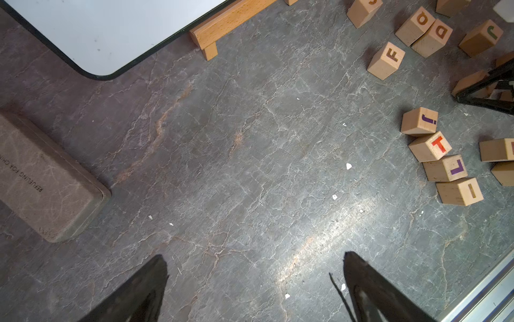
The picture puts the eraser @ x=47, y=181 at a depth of 20.7 cm.
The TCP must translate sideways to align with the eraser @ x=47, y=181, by 23.9 cm to the left.
